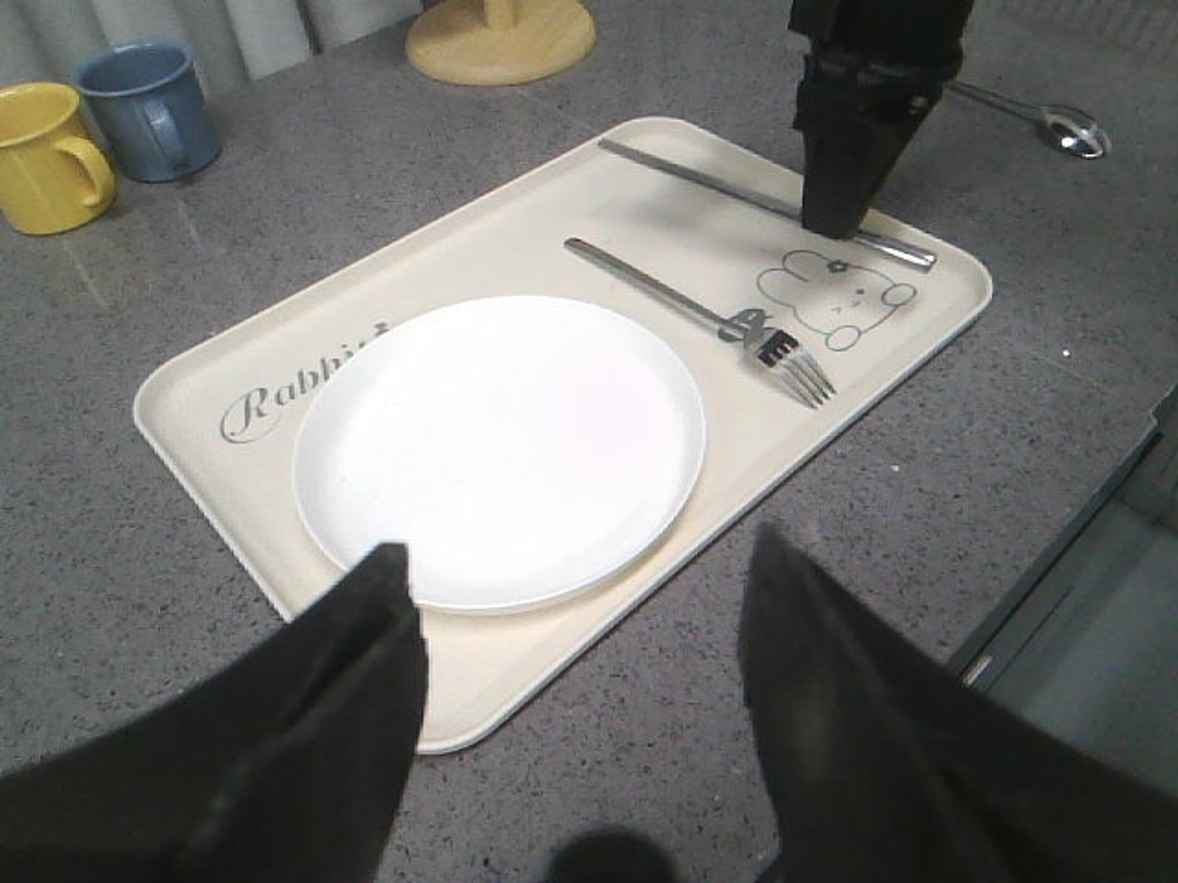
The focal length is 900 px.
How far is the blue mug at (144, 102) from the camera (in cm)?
59.1
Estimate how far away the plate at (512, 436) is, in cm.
39.0
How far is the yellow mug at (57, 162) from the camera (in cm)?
55.1
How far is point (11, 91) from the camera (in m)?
0.566
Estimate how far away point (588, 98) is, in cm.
64.9
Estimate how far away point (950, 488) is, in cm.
38.9
